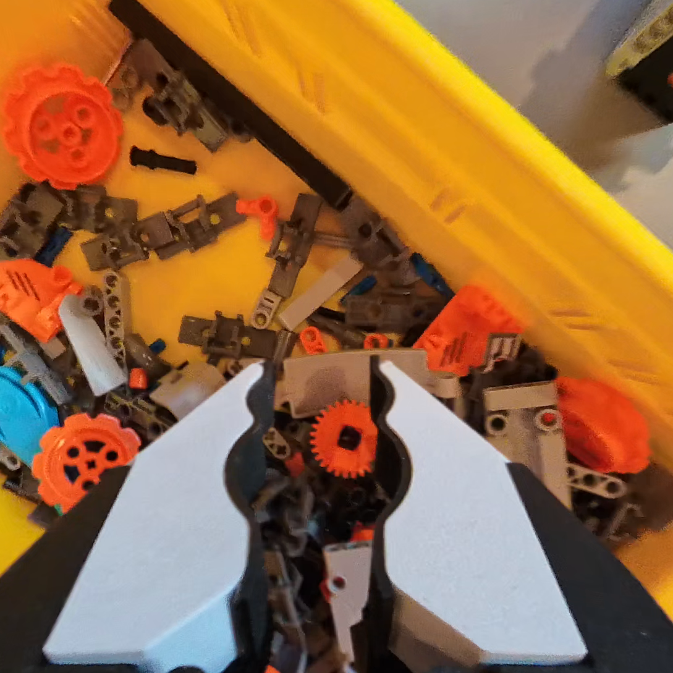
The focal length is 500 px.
(1) Is the distance from the camera to the surface at (325, 52) smaller than the distance from the camera to the small orange gear near (342, 438)?
Solution: yes
(2) Can you tell how far the surface at (362, 453) is from the camera (millimetres)? Use a full sentence.
Solution: In camera coordinates, the surface at (362, 453) has a depth of 178 millimeters.
(3) Need depth of the surface at (238, 618) from the camera. I need it in millimetres. Use a full sentence.
Solution: The surface at (238, 618) appears at a camera distance of 66 millimeters.
